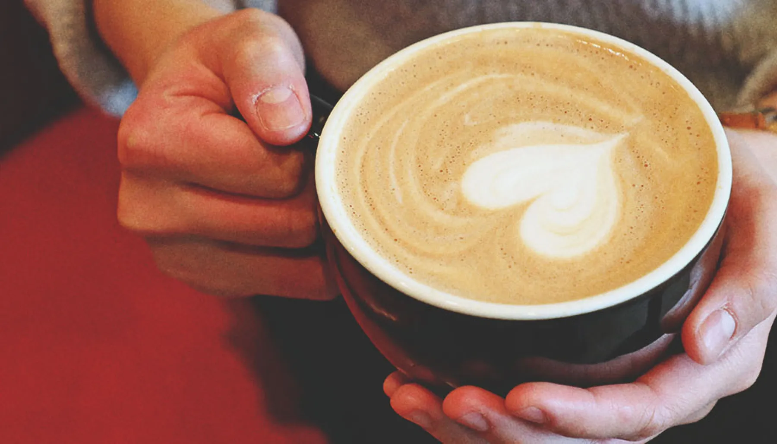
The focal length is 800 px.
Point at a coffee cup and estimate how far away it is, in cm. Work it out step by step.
Pixel: (524, 206)
Endpoints: (322, 212), (726, 200)
Span in the image = sqrt((726 - 322)^2 + (212 - 200)^2) = 404 px
True span ≈ 12.4 cm
Depth = focal length * true span / span in the image = 800 * 12.4 / 404 = 24.6 cm
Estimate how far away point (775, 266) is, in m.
0.242
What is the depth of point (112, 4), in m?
0.371
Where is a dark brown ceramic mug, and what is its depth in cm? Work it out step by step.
Pixel: (507, 328)
Endpoints: (330, 263), (694, 303)
Span in the image = sqrt((694 - 330)^2 + (303 - 263)^2) = 366 px
True span ≈ 9.7 cm
Depth = focal length * true span / span in the image = 800 * 9.7 / 366 = 21.2 cm
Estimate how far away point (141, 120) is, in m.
0.279
